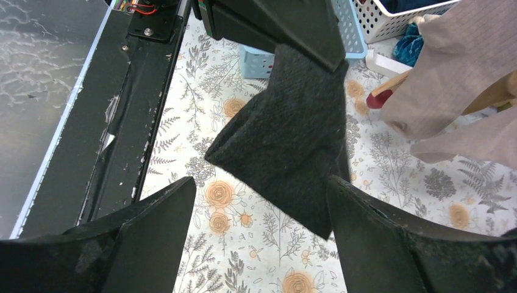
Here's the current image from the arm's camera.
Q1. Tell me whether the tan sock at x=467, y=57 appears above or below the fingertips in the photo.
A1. above

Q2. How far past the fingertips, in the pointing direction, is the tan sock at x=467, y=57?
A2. about 6.0 inches

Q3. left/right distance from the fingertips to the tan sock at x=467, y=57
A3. right 8.1 inches

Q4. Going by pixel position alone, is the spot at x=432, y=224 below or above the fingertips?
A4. below

